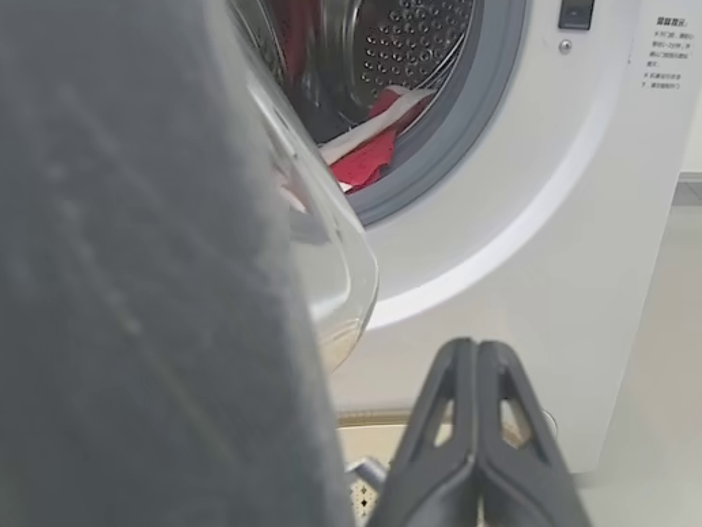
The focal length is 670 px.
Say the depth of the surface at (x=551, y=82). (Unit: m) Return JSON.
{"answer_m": 0.429}
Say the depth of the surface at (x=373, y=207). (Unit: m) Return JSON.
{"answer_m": 0.473}
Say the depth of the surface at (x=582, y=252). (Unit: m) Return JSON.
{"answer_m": 0.484}
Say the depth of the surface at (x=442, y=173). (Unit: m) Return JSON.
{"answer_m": 0.461}
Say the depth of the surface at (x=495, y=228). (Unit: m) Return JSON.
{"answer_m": 0.484}
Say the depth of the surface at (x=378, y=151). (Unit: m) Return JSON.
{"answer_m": 0.483}
